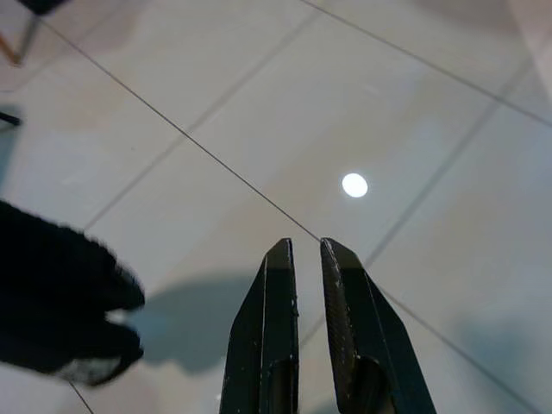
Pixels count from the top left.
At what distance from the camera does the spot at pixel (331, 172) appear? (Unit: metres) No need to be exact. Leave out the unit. 0.84
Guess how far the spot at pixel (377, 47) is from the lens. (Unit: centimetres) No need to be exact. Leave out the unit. 96
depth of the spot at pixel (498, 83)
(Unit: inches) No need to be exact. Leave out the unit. 35
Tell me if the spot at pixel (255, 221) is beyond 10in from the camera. yes
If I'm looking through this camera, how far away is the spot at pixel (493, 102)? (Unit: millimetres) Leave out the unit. 868
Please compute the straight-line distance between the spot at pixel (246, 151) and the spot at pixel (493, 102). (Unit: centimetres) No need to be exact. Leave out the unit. 63
